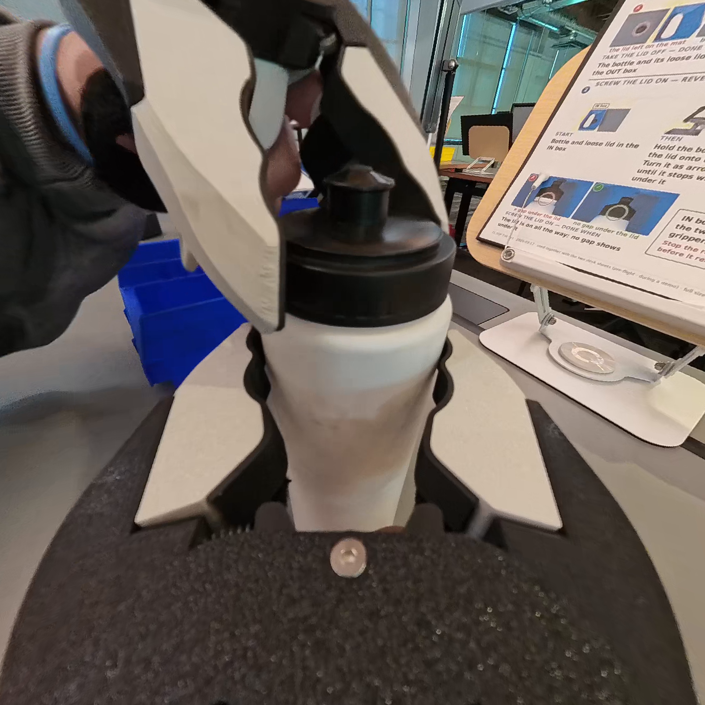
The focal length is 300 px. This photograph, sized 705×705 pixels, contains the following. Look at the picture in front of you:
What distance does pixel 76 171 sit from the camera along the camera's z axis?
0.15m

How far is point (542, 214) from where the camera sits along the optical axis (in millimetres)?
308

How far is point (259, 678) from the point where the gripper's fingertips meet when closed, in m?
0.12

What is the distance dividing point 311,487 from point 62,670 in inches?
3.85

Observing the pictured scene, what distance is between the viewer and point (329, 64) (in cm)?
11.6

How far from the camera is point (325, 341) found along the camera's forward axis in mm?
86

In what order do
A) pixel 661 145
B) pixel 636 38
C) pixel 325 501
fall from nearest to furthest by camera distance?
pixel 325 501 < pixel 661 145 < pixel 636 38

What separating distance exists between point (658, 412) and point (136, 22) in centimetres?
47.0

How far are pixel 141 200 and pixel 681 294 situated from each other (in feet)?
1.19

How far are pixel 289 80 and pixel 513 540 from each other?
17.2 cm

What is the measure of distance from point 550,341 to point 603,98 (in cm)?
26.9

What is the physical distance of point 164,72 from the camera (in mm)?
68

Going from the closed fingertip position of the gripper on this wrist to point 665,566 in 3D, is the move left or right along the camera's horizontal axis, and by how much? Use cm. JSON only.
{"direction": "right", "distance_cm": 21.5}

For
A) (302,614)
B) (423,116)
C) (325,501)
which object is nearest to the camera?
(302,614)

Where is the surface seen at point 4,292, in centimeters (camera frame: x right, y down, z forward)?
(-21.4, -3.7, 18.2)

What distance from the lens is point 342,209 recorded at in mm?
87

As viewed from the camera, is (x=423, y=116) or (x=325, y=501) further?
(x=423, y=116)

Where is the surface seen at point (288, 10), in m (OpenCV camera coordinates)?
(-0.021, -0.114, 0.098)

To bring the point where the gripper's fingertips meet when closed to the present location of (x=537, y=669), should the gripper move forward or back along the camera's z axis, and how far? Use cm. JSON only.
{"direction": "back", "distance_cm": 10.4}

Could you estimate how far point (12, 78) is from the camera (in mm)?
126

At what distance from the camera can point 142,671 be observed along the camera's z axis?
0.125 ft

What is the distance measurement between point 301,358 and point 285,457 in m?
0.03

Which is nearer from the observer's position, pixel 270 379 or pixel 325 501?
pixel 270 379

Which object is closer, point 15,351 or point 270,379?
point 270,379

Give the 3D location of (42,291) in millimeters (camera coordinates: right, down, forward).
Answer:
(-205, -40, 195)

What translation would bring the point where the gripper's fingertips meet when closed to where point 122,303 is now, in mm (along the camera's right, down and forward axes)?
(-362, -67, 322)

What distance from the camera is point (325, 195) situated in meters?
0.15
